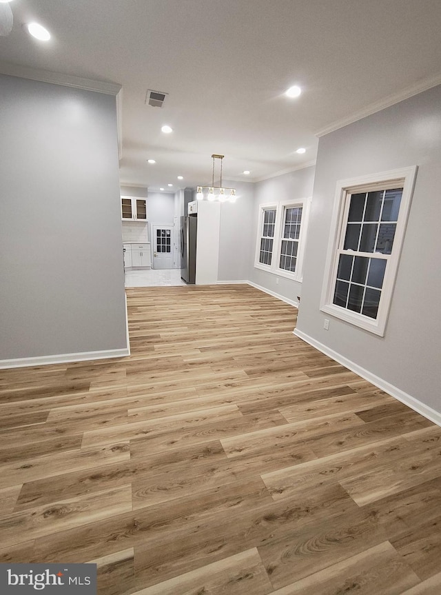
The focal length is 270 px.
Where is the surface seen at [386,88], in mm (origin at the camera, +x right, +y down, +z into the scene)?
(1504, -1886, 2416)

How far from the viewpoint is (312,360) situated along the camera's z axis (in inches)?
133

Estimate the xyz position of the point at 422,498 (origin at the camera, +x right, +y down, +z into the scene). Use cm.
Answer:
(125, 124, 165)

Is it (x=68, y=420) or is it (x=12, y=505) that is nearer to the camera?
(x=12, y=505)

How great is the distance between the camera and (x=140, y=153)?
4.90 metres

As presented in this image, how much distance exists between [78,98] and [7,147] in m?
0.79

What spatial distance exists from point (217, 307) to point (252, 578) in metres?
4.44

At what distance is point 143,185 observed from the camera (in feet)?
28.8

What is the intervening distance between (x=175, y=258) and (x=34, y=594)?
9989 millimetres

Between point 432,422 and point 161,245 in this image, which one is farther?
point 161,245

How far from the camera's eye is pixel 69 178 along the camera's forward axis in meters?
2.67

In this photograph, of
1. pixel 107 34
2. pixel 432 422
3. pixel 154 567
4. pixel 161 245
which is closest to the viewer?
pixel 154 567

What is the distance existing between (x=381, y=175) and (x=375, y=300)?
1.32 m

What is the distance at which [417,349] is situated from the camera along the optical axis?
2.47 m

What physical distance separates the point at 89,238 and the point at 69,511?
2348 mm

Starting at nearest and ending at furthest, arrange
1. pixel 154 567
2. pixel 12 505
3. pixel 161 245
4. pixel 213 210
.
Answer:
pixel 154 567
pixel 12 505
pixel 213 210
pixel 161 245

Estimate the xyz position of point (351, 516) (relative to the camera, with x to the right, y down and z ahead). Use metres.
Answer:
(0.75, 1.25, 1.53)

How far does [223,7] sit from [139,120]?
2085 mm

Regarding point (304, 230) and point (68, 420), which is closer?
point (68, 420)

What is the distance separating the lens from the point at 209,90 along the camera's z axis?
2.57 meters

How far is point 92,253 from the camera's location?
291 cm

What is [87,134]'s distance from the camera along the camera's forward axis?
8.67ft

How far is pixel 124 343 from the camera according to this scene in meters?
3.27
